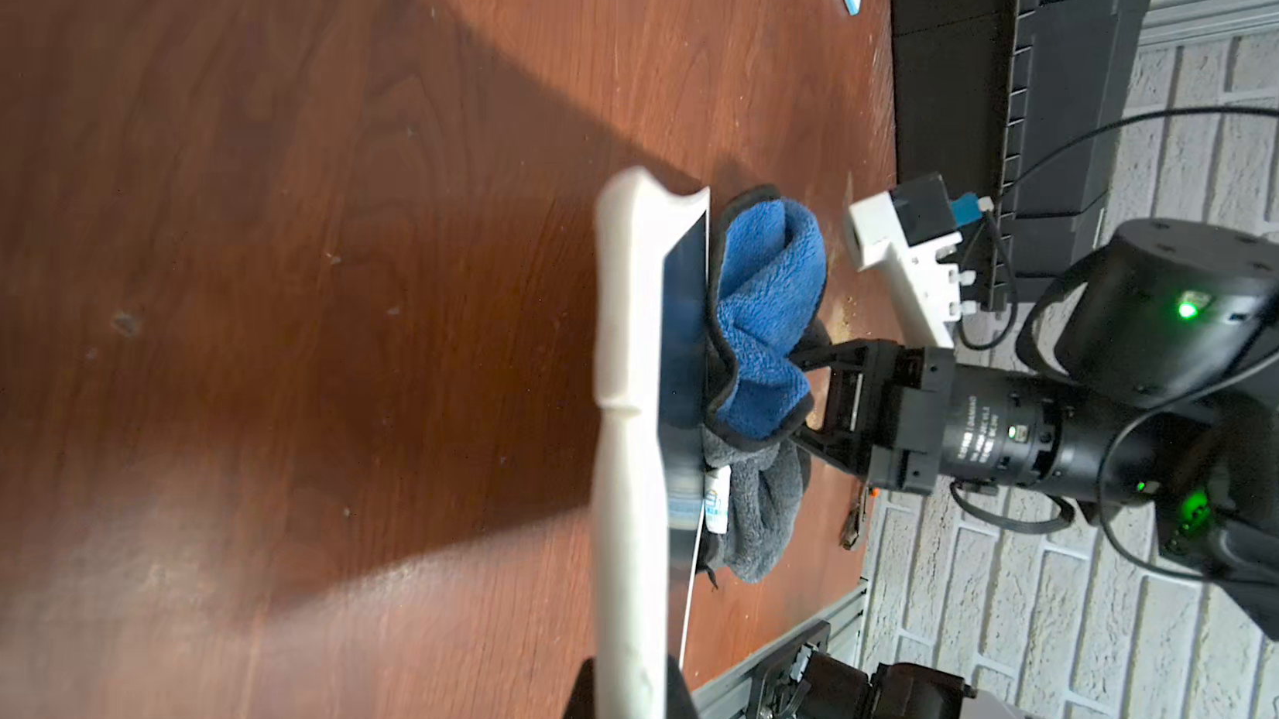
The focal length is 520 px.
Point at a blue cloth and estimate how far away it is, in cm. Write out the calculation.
Pixel: (775, 268)
Opposite edges: (749, 437), (783, 199)
Size in pixels = √((783 − 749)² + (437 − 199)²) = 240 px
Actual size ≈ 12.7 cm
Distance from the camera = focal length × actual size / size in pixels = 520 × 12.7 / 240 = 27.5 cm
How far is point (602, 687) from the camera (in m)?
0.066
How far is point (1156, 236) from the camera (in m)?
0.227
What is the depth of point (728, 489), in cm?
29.5
